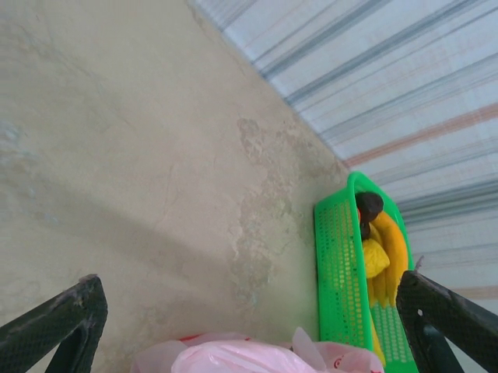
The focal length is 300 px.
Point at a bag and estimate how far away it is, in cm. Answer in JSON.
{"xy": [210, 353], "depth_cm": 15.4}
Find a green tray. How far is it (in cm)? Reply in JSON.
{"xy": [343, 297], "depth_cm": 46.4}
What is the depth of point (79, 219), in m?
0.269
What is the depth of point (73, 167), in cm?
27.8
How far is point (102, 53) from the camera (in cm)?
33.5
